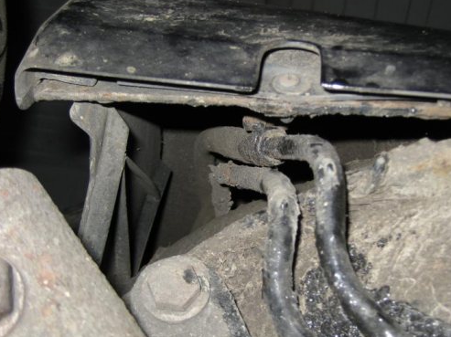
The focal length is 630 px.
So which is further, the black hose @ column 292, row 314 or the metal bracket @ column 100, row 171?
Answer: The metal bracket
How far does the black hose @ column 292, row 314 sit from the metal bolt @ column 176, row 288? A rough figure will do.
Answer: 0.05 meters
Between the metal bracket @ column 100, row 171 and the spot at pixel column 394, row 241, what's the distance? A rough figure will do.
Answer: 0.14 meters
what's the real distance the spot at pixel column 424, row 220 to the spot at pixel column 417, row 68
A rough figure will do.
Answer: 0.06 meters
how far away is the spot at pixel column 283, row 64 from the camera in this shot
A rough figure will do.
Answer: 0.27 meters
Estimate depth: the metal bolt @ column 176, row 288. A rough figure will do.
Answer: 0.26 meters
